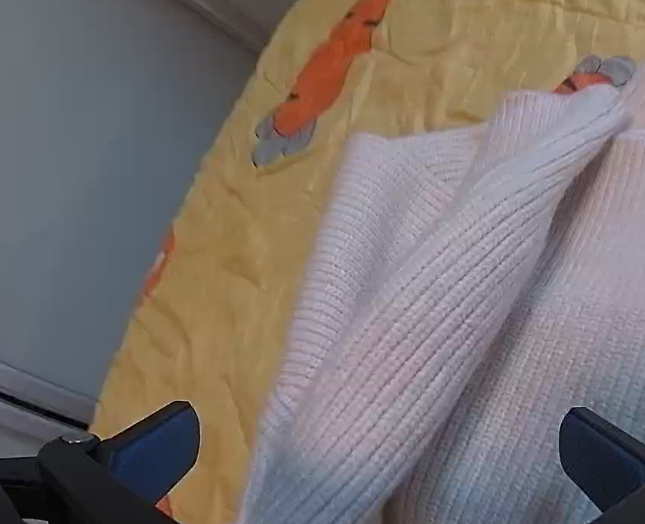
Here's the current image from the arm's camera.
the depth at the surface at [603, 159], in centimetres? No need to be exact. Return JSON.
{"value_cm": 20}
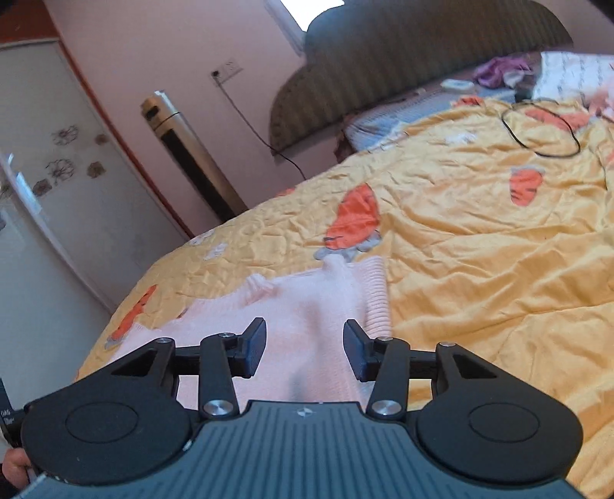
the depth at the surface at [374, 345], in centimetres? No need to be exact. Return JSON.
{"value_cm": 10}
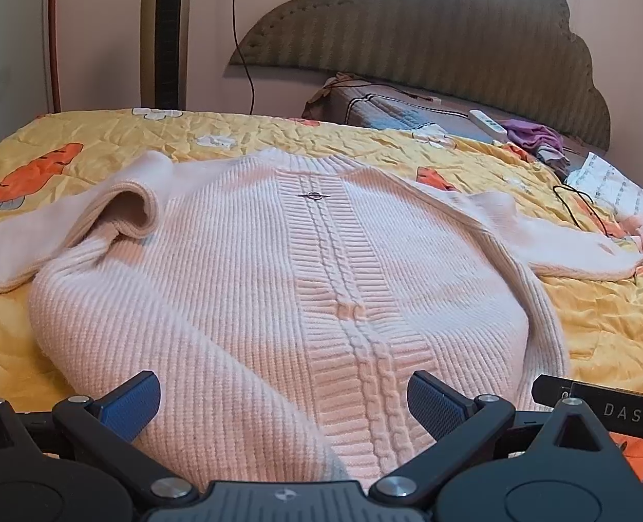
the depth at the surface at [529, 276], in centimetres? No need to be exact. Return JSON.
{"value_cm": 37}
